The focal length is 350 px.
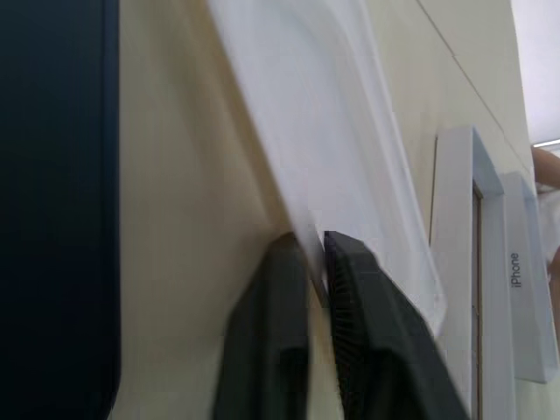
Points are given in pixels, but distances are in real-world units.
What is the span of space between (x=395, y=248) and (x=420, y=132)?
3.56 inches

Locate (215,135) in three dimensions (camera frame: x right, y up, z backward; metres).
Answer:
(-0.018, 0.021, -0.095)

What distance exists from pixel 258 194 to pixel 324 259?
2.7 centimetres

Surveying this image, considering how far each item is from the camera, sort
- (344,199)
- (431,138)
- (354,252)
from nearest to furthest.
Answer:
(354,252) → (344,199) → (431,138)

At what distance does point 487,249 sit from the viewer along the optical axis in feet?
0.833

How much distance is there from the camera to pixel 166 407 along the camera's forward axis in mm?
76

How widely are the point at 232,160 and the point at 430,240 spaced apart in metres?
0.139

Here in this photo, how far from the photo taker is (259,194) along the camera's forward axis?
0.102m

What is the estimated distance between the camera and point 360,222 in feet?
0.452

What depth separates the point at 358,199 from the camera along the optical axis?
140 mm

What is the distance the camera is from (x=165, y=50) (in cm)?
8.6

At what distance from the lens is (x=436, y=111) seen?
9.37 inches

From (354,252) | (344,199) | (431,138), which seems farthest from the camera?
(431,138)

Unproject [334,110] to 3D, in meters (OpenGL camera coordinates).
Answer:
(0.022, 0.040, -0.137)

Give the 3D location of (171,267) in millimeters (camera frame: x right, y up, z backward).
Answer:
(-26, -13, -83)

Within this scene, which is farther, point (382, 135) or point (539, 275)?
point (539, 275)

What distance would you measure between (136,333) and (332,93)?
0.362 ft

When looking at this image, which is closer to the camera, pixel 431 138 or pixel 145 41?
pixel 145 41

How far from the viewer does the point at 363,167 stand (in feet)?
0.477

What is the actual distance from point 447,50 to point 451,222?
0.543 feet

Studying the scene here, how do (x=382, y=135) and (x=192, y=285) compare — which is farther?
(x=382, y=135)

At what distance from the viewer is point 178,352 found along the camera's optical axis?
0.265ft

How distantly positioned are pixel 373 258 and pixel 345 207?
5.6cm
